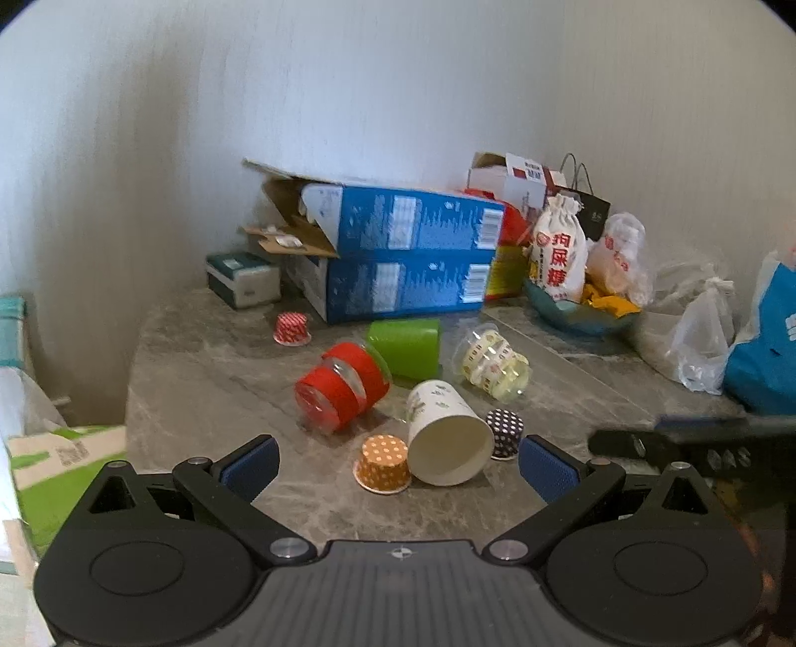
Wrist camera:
Does the orange dotted cup near <379, 468> miss out on being the less distant of it and the green cup near <407, 344> from the lens?
A. no
B. yes
A
To bring the camera into contact with one of the green cup near <407, 344> or the orange dotted cup near <379, 468>, which needs less travel?
A. the orange dotted cup
B. the green cup
A
